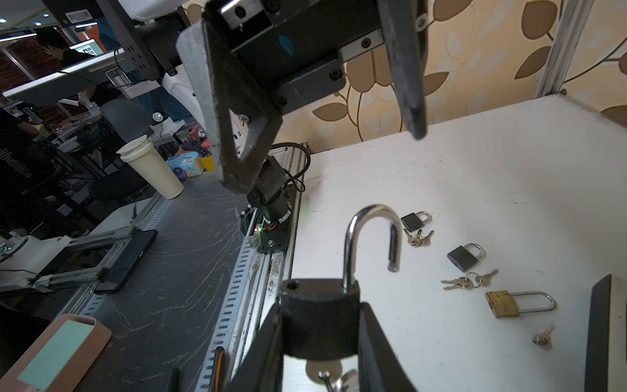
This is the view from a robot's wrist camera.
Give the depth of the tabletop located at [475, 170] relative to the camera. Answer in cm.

Depth: 48.2 cm.

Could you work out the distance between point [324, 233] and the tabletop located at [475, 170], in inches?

It's about 14.0 in.

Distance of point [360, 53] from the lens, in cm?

It's roughly 13.7 cm from the lens.

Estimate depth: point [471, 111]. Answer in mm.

It's roughly 696 mm from the lens.

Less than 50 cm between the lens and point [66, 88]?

No

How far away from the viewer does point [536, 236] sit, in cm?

35.3 cm from the camera.

